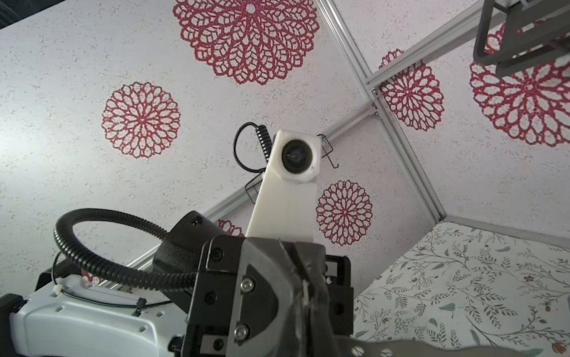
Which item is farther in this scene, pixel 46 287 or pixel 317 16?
pixel 317 16

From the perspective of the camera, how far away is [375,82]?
72.7 centimetres

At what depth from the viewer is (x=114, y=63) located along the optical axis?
68.0cm

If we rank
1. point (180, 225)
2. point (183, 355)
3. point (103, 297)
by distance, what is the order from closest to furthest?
point (183, 355)
point (180, 225)
point (103, 297)

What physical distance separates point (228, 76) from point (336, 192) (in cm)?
41.0

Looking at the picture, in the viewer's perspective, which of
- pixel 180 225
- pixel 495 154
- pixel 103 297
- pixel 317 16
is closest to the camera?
pixel 180 225

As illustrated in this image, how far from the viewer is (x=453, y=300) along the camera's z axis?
0.532 meters

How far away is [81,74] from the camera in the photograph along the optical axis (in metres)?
0.670

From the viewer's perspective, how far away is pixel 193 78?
71.3 cm

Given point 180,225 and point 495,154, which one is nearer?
point 180,225

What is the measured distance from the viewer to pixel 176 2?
69.9 centimetres

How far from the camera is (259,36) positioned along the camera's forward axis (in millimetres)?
738

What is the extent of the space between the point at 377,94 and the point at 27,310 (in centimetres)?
77.6

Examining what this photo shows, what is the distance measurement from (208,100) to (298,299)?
69.1cm

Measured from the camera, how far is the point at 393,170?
2.686ft

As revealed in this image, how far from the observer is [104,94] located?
680 mm

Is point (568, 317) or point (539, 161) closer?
point (568, 317)

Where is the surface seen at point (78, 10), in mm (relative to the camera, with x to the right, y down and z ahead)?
(-467, -359, 662)

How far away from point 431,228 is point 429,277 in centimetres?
18.6

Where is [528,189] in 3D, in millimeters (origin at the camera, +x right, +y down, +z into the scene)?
(486, 21, 523)

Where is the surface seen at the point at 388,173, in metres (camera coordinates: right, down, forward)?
(0.309, -0.014, 0.816)

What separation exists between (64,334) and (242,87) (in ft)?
1.872

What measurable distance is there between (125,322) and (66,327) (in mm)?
61
